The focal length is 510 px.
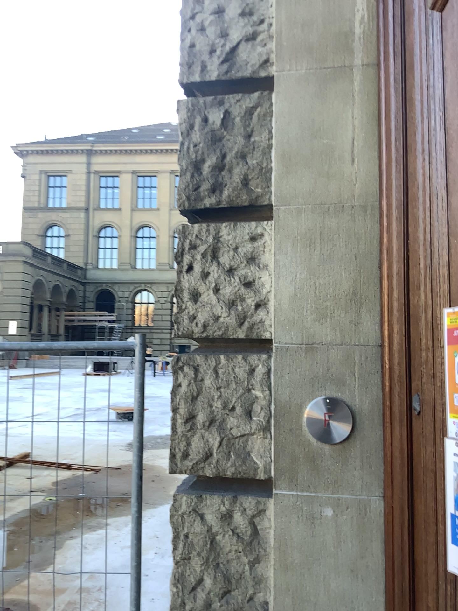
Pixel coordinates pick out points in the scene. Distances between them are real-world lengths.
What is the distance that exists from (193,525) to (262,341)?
2.36ft

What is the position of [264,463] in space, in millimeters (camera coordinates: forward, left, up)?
(1852, -134, -600)

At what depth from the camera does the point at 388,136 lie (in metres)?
1.67

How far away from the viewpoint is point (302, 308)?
181 centimetres

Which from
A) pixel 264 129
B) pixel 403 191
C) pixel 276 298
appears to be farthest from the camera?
pixel 264 129

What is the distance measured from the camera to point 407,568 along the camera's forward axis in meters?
1.49

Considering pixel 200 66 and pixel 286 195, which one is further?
pixel 200 66

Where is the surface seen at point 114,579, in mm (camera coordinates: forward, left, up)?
(4070, 912, -2257)

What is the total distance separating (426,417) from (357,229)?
0.73 m

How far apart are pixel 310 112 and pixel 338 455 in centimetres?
124

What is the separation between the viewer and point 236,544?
1834 millimetres

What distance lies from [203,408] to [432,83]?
1.28 metres

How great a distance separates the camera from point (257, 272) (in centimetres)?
190

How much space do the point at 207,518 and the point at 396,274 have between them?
110 cm

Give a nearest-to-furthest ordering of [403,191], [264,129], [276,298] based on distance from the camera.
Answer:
[403,191], [276,298], [264,129]

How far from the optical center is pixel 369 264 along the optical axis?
1793mm

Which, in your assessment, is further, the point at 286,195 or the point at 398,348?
the point at 286,195

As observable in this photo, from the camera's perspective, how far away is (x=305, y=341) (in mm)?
1798

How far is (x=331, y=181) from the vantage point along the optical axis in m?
1.83

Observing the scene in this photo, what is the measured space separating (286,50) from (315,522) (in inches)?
67.6

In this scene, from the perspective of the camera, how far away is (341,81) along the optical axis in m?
1.86

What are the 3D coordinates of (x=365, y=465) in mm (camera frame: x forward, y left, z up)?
(1727, -467, -567)
